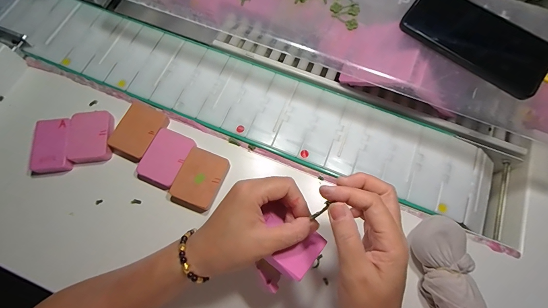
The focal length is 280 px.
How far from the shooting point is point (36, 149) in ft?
1.205

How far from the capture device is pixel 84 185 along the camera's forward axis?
1.409 feet

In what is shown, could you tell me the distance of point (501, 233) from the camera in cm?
39.0

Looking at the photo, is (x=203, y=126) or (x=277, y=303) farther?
(x=203, y=126)

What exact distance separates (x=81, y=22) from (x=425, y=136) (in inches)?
21.69

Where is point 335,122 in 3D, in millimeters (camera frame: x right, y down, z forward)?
(87, -45, 400)

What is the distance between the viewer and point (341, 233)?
0.226 metres

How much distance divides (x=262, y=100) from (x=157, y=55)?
0.178 m

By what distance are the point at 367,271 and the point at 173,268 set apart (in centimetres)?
16.8

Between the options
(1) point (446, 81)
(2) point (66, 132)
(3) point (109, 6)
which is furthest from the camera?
(3) point (109, 6)

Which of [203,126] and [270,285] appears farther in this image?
[203,126]

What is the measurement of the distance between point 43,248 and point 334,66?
477 millimetres

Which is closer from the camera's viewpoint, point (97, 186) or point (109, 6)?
point (97, 186)

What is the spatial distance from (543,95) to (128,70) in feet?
2.002

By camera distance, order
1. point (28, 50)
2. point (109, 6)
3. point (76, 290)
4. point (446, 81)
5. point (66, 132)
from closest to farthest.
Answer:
1. point (76, 290)
2. point (446, 81)
3. point (66, 132)
4. point (28, 50)
5. point (109, 6)

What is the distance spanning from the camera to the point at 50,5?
0.455 meters

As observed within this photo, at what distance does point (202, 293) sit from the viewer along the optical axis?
33.3 cm

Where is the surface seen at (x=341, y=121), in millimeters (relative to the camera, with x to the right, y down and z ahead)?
(95, -46, 401)

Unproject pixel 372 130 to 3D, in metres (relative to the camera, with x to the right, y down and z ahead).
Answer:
(0.139, -0.033, 0.399)

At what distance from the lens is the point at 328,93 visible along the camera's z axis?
0.417 metres

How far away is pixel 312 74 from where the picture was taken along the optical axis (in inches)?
17.31

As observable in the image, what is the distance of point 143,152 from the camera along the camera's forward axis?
1.228 ft

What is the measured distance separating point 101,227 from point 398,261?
425mm
